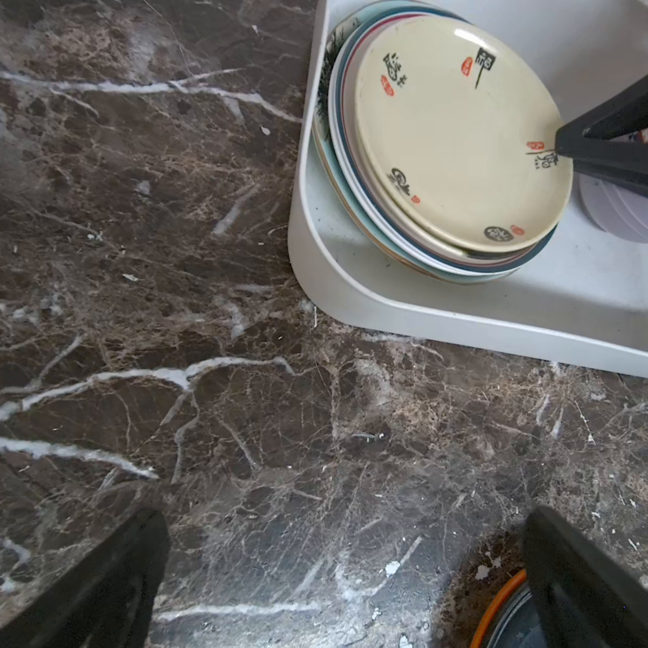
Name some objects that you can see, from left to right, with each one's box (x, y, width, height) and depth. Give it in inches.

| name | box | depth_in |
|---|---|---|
| stacked bowl | [313, 0, 260, 283] | 9.1 |
| cream plate | [327, 12, 173, 264] | 8.3 |
| cream plate | [340, 23, 193, 244] | 8.2 |

